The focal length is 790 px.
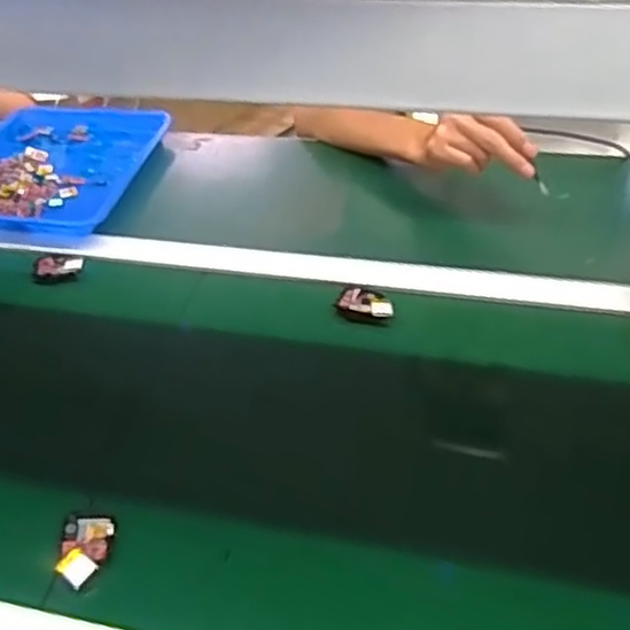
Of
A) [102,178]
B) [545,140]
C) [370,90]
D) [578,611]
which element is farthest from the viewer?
[545,140]

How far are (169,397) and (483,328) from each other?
31.0 cm

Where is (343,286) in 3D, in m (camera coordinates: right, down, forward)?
(0.026, -0.029, 0.777)

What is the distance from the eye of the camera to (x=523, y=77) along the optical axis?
262 mm

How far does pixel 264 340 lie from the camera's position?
2.632ft

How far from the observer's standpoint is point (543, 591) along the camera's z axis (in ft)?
1.81

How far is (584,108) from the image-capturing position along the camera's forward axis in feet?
0.86

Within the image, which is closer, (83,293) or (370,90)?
(370,90)

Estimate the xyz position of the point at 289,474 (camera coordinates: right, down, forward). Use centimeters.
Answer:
(-2.9, 16.3, 84.7)

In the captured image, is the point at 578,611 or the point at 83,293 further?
the point at 83,293

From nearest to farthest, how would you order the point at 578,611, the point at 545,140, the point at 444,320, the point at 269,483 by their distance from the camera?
1. the point at 578,611
2. the point at 444,320
3. the point at 269,483
4. the point at 545,140

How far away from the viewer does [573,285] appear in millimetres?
819

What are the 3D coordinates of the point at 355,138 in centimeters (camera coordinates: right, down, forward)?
(5.0, -22.8, 101.3)

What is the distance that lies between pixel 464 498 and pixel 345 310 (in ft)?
1.80

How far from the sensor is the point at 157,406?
0.80 metres

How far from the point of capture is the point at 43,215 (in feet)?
2.84

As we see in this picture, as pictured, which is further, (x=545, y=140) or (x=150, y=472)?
(x=545, y=140)

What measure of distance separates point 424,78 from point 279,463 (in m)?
0.62

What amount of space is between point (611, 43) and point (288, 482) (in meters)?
0.66

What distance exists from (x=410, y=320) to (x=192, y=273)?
0.21 metres

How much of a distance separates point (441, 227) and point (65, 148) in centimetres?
51.1

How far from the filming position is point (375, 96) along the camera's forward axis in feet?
0.92

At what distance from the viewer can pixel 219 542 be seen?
572mm
